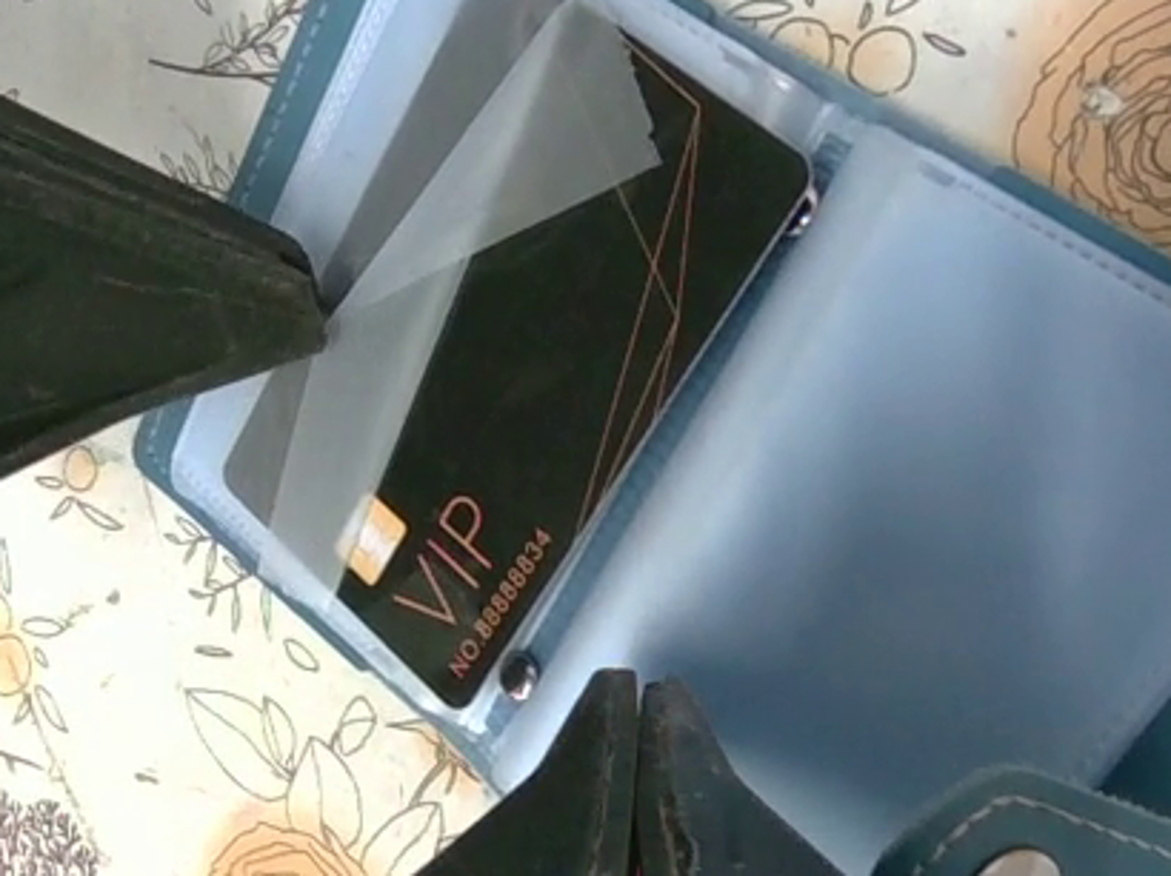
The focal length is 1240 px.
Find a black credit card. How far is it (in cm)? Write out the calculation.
Location: (589, 303)
Opposite edges: (372, 629), (722, 104)
Span in pixels = √((722 − 372)² + (629 − 104)²) = 631 px
Actual span ≈ 8.4 cm
Depth = focal length × actual span / span in pixels = 1240 × 8.4 / 631 = 16.5 cm
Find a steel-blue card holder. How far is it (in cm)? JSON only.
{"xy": [883, 680], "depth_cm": 13.9}
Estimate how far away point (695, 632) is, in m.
0.151
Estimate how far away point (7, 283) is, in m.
0.145
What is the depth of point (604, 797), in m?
0.103
